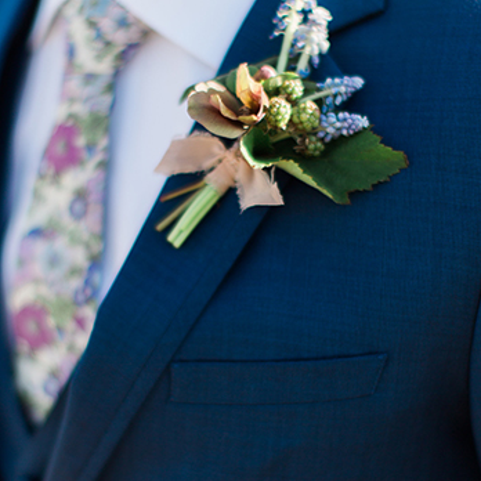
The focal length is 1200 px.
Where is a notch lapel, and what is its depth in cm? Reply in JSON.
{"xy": [217, 241], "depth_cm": 56.3}
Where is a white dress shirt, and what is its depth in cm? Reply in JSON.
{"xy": [176, 18], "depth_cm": 62.4}
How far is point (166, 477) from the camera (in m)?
0.584
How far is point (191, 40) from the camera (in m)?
0.621
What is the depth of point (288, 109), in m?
0.548
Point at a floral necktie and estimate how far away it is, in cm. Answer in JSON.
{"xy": [67, 206], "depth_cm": 64.0}
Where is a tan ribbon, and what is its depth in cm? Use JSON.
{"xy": [221, 169], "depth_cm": 56.5}
